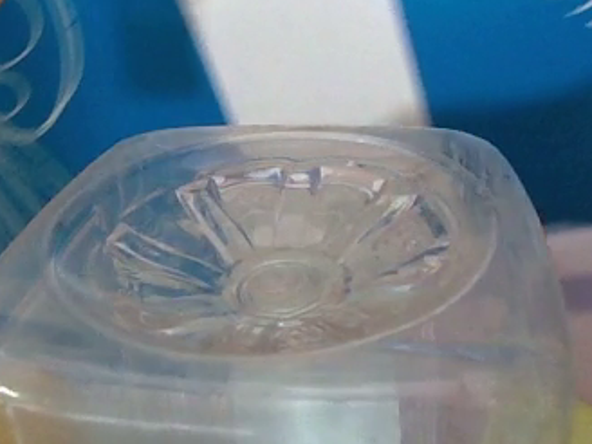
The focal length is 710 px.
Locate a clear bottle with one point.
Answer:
(259,323)

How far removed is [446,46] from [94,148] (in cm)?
24.6

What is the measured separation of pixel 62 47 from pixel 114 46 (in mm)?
35

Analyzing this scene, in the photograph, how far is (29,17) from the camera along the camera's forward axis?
43.0 centimetres

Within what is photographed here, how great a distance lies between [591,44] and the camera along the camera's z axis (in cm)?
43.7

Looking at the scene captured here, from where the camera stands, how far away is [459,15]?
427mm

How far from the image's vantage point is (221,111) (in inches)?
18.42

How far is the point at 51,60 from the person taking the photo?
1.466 feet

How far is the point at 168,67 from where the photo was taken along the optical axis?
0.449 metres

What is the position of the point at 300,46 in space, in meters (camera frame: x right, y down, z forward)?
(0.002, -0.111, 0.440)

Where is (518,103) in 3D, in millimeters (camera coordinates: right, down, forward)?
(143, -77, 462)

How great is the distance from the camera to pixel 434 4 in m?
0.423

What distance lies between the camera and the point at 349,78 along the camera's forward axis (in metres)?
0.452

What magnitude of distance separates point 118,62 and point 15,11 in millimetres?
71
